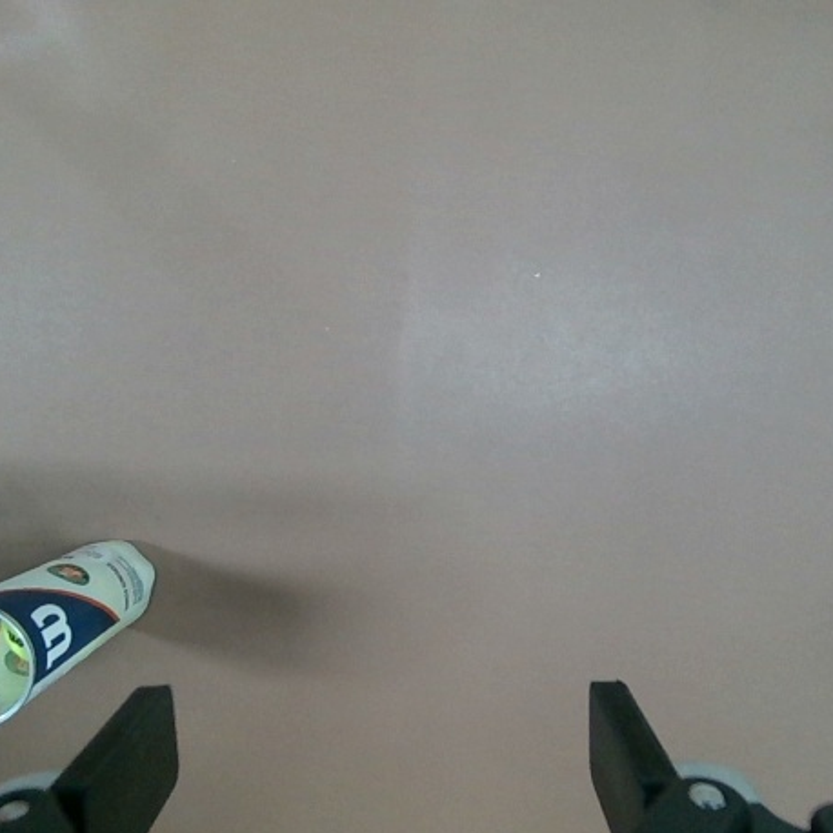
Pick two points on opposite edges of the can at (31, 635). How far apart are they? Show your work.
Actual span ≈ 6.8 cm
Endpoints: (9, 581), (50, 682)
Span in the image = √((50 - 9)² + (682 - 581)²) = 109 px
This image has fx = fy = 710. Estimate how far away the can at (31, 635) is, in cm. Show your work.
Distance from the camera = focal length × actual span / span in the image = 710 × 6.8 / 109 = 44.3 cm
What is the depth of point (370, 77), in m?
0.592
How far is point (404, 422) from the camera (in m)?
0.602
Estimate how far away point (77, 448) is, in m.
0.599
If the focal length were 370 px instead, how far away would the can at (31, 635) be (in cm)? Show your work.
Distance from the camera = focal length × actual span / span in the image = 370 × 6.8 / 109 = 23.1 cm
